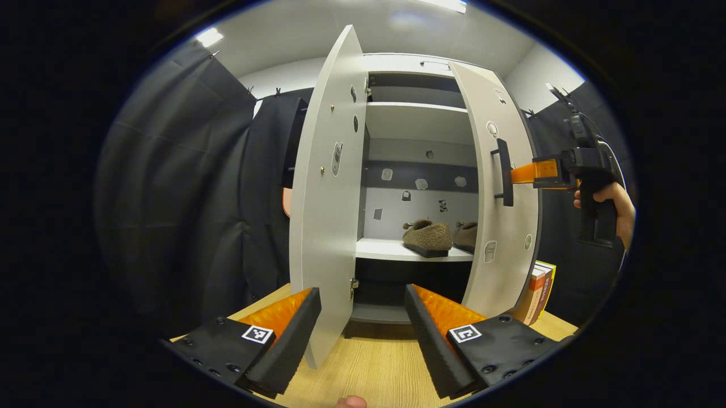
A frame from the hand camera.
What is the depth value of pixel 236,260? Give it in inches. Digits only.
29.3
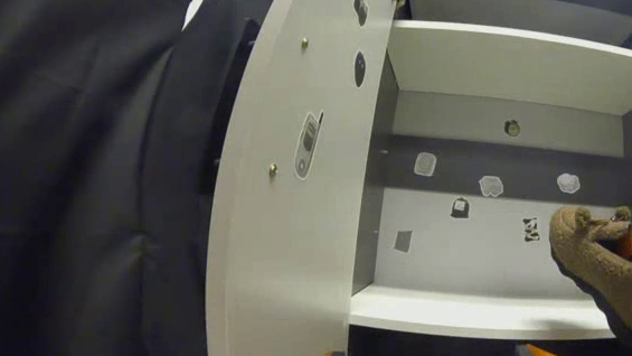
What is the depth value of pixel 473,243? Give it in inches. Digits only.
24.8
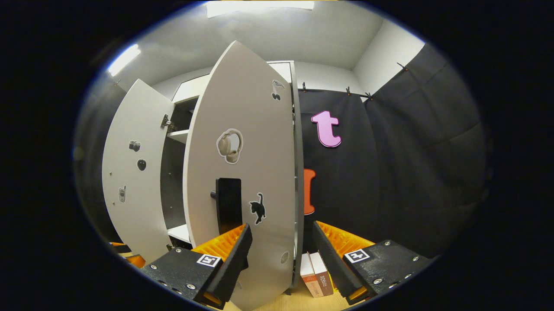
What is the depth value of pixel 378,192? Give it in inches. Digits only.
27.1
